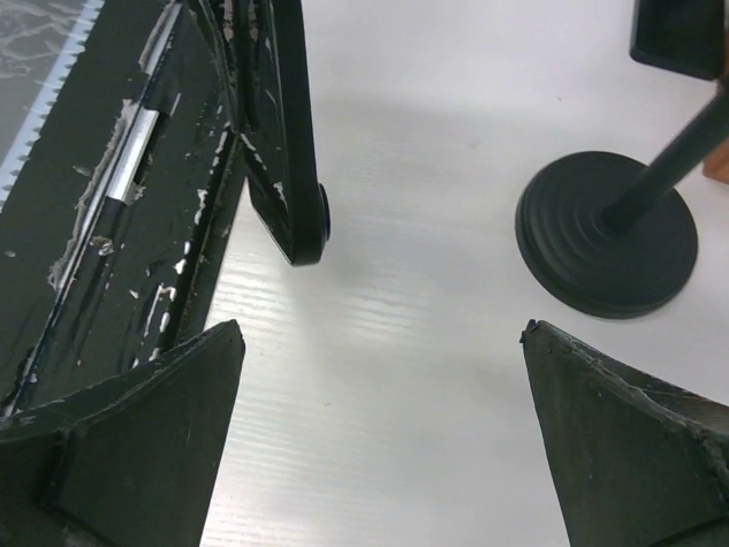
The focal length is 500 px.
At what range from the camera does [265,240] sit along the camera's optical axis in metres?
0.303

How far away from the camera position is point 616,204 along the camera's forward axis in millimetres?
282

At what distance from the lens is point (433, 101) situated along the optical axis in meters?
0.347

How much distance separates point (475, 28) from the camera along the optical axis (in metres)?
0.377

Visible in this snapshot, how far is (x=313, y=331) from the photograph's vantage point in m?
0.281

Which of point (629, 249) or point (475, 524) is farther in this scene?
point (629, 249)

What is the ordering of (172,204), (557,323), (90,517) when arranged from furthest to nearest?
1. (172,204)
2. (557,323)
3. (90,517)

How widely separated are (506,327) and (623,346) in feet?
0.229

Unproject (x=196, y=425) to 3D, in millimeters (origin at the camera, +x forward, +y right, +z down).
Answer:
(114, -38, 35)

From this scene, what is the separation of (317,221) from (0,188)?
28.1cm

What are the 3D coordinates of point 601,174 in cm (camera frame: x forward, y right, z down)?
(31.0, 15.2, -6.3)

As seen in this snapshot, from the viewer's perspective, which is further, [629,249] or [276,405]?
[629,249]

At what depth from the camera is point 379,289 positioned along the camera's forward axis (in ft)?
0.957

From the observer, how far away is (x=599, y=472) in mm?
96

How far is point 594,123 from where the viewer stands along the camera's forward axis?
0.345m

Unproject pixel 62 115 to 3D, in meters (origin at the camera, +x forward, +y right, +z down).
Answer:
(0.328, -0.194, -0.102)

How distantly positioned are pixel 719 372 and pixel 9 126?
18.08 inches

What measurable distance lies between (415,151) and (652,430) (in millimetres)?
276

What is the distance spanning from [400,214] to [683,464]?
25.3 centimetres

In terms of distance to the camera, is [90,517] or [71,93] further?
[71,93]

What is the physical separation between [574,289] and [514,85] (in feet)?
0.535

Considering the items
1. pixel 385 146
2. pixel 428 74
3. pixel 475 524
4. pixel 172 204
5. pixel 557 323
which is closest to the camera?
pixel 475 524

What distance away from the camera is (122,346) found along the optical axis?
0.899 ft
